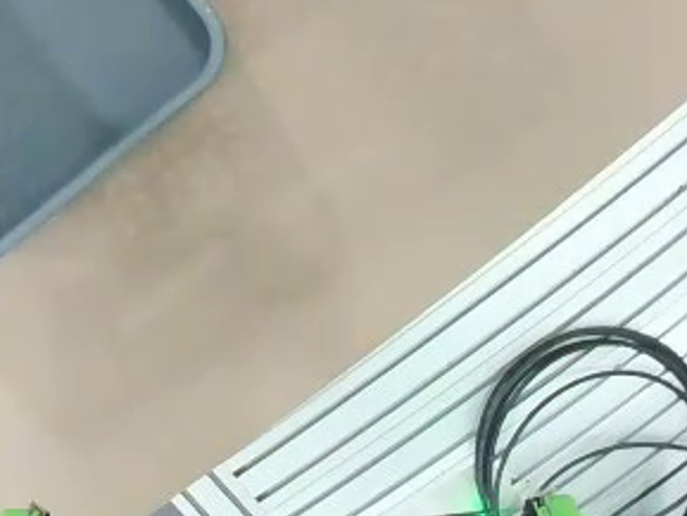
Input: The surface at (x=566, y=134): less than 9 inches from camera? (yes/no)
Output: no
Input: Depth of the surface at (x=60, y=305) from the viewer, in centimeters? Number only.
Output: 51
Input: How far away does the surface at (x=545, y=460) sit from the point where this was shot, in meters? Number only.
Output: 0.69
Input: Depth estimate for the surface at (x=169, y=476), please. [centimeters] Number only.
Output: 54
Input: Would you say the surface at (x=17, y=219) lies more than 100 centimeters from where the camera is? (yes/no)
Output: no
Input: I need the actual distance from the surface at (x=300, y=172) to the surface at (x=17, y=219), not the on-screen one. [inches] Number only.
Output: 7
